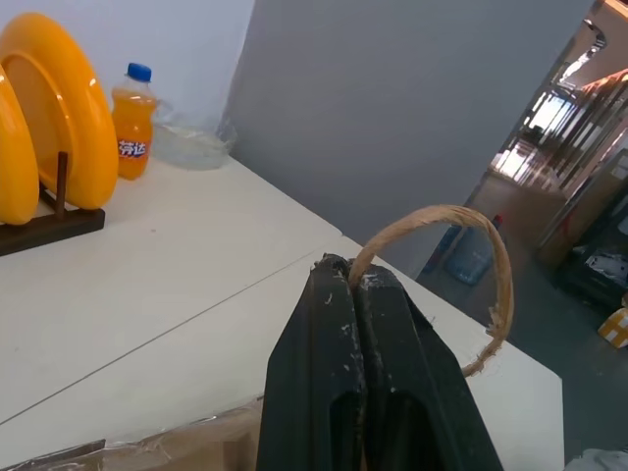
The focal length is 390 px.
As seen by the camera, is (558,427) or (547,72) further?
(547,72)

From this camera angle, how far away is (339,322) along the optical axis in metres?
0.067

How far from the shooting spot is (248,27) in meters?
0.724

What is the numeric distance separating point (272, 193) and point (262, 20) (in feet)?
1.084

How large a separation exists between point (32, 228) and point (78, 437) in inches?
8.40

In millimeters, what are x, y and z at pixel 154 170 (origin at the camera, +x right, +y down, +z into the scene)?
(-242, -101, 587)

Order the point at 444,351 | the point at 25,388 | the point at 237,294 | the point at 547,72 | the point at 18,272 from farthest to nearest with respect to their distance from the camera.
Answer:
the point at 547,72
the point at 237,294
the point at 18,272
the point at 25,388
the point at 444,351

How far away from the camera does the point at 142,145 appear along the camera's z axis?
509 mm

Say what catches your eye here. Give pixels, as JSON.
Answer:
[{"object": "cord", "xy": [504, 285]}]

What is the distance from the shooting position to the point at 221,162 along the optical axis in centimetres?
68.4

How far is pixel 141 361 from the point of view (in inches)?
12.58

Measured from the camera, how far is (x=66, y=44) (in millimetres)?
315

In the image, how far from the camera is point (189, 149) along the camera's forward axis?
62.8 centimetres

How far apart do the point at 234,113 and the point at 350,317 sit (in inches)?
30.75

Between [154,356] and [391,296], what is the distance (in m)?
0.308

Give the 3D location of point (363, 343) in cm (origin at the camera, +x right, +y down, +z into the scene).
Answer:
(0.9, 1.8, 6.6)

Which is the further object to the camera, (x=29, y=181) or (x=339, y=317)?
(x=29, y=181)

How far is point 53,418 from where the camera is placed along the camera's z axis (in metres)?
0.260
